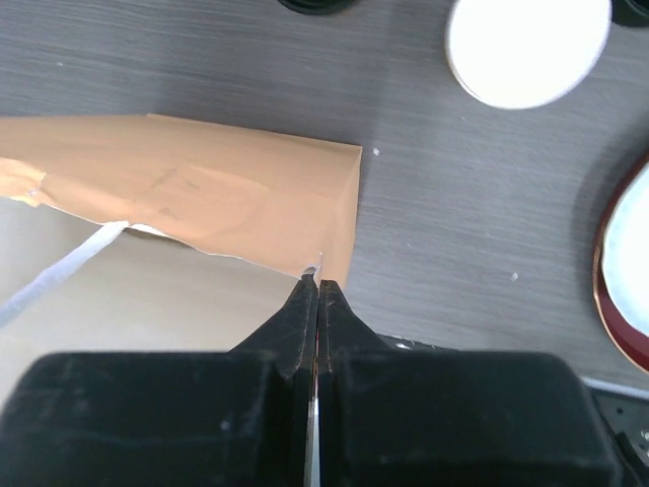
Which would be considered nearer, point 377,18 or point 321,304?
point 321,304

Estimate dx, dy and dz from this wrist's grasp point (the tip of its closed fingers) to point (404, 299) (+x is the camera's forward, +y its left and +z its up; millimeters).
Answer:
(268, -85, -42)

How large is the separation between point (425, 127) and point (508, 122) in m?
0.072

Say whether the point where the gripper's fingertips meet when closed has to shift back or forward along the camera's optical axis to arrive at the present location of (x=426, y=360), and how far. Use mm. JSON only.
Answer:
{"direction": "back", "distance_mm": 115}

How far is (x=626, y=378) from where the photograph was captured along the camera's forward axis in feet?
1.365

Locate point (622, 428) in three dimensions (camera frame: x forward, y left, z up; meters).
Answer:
(0.419, -0.316, -0.198)

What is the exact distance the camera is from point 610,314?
370mm

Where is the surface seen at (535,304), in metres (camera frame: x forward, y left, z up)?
(0.401, -0.214, -0.063)

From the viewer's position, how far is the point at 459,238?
1.275 feet

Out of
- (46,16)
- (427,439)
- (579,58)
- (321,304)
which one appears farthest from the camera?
(46,16)

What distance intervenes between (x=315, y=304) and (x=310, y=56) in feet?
0.977

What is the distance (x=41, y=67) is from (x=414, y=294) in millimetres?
433

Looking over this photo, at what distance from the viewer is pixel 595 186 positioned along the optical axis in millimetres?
357

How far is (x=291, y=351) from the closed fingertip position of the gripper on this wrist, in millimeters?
69

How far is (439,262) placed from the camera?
1.310 ft

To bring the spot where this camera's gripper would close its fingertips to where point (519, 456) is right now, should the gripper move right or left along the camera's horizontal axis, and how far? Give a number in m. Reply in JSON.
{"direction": "right", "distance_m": 0.017}

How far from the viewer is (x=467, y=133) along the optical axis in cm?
35.5

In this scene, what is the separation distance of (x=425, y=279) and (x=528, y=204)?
12.1 cm

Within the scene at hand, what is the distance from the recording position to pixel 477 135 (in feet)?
1.165

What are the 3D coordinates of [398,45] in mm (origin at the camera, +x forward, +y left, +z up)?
(339, -62, 170)

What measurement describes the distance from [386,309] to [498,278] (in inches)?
4.61

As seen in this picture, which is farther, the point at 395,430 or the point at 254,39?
the point at 254,39

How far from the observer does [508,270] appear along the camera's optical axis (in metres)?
0.393

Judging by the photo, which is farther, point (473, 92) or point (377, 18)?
point (377, 18)

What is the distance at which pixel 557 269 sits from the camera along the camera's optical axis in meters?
0.387

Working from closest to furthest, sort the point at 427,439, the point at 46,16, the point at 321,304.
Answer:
1. the point at 427,439
2. the point at 321,304
3. the point at 46,16

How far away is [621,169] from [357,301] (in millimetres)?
273
